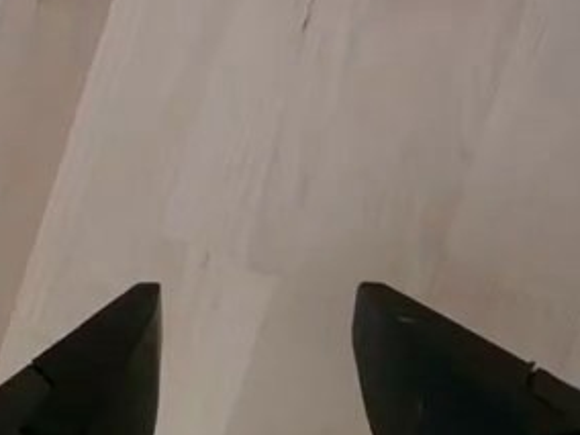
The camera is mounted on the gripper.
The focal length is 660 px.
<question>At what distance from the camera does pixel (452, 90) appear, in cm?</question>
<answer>22.1</answer>
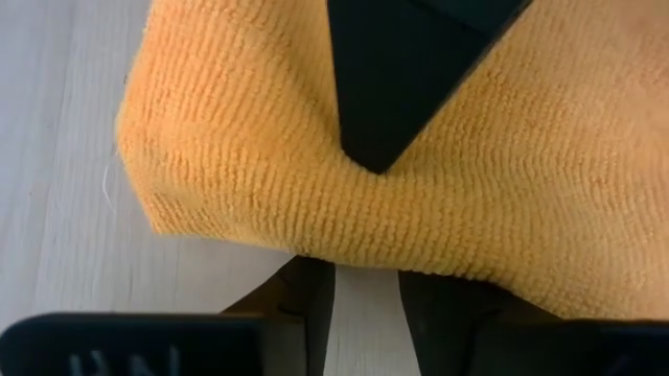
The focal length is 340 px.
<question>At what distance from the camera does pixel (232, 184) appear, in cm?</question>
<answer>7.7</answer>
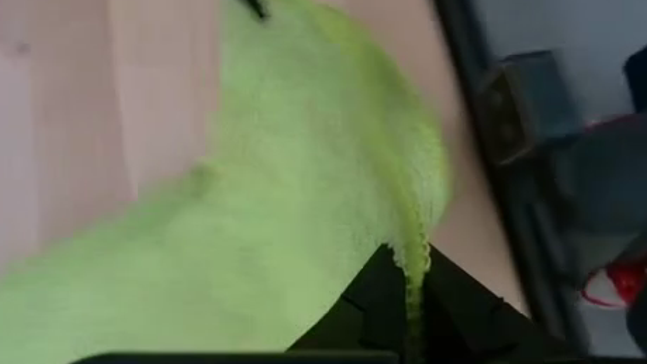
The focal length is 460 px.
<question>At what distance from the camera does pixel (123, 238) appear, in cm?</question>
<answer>24.5</answer>
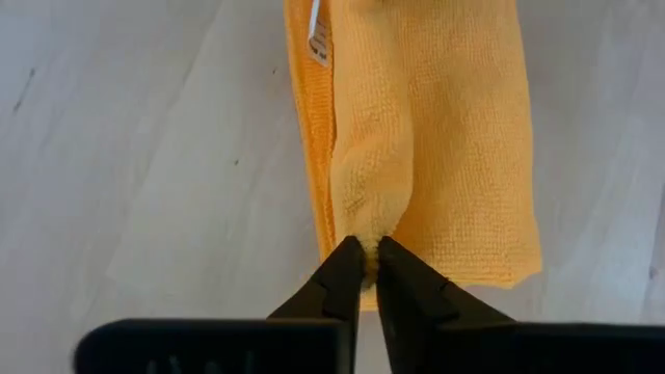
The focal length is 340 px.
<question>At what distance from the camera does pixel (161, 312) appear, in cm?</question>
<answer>14.1</answer>
